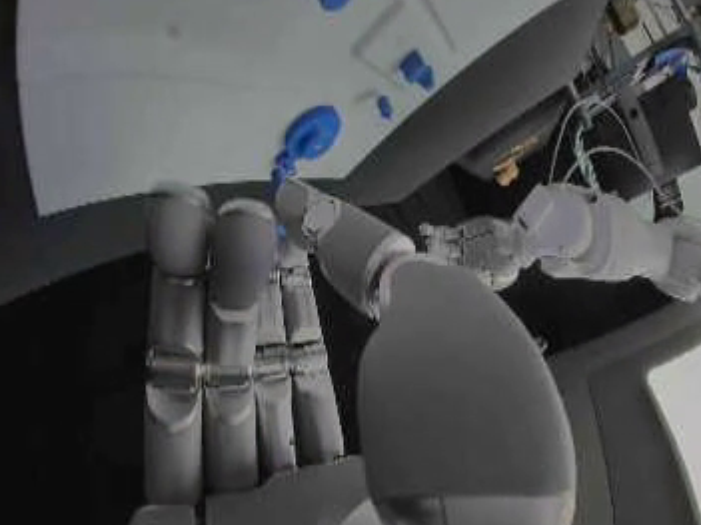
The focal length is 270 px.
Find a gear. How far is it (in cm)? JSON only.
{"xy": [312, 130], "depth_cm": 24.4}
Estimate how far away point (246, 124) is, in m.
0.202
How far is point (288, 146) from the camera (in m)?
0.247
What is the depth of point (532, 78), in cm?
35.7
